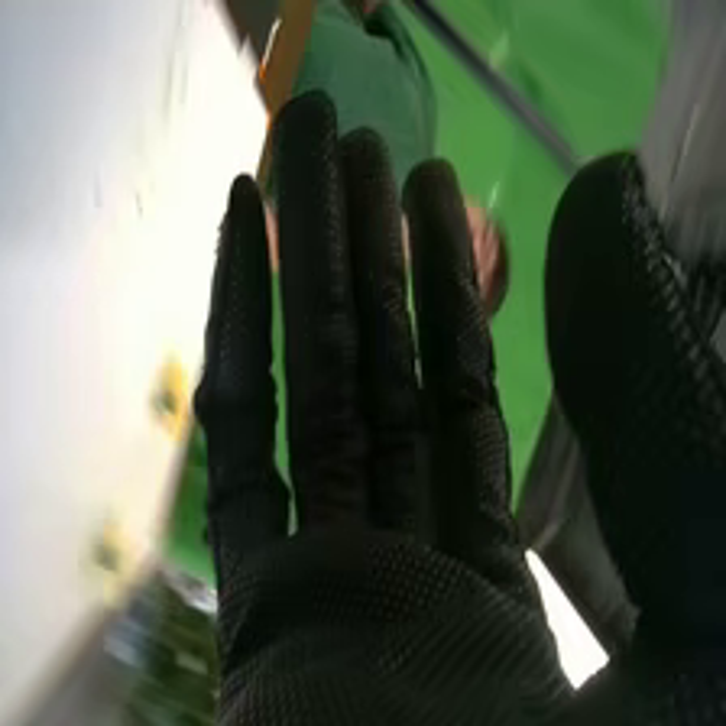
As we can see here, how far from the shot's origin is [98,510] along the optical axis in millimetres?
259

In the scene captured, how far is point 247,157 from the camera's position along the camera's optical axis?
35.5 centimetres

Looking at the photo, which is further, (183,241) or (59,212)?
(183,241)

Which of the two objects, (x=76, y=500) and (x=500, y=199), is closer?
(x=76, y=500)

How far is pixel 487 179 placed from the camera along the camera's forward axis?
1300 mm

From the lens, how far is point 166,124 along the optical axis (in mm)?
211

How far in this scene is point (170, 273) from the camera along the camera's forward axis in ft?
0.875

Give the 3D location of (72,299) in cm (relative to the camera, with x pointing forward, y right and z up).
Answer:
(17.7, -14.3, 1.7)

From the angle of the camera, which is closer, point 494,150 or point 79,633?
point 79,633

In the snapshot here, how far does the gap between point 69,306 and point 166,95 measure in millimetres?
81

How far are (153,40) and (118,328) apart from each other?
100mm

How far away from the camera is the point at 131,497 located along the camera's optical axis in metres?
0.313

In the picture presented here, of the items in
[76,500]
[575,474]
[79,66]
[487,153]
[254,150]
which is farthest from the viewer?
[575,474]

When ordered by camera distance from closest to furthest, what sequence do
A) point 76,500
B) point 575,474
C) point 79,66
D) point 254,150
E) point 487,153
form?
point 79,66
point 76,500
point 254,150
point 487,153
point 575,474

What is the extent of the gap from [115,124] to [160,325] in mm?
118

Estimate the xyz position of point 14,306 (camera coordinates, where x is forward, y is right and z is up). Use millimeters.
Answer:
(147, -142, 12)

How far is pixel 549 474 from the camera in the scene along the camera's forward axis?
245.1 centimetres

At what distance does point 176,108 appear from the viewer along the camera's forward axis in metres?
0.217

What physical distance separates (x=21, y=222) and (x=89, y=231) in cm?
3.6

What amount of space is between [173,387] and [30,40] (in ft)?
0.716

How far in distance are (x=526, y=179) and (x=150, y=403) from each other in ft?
4.358

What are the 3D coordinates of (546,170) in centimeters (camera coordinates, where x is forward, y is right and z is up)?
(132.3, 65.2, 38.9)

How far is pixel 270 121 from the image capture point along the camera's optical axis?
390 millimetres
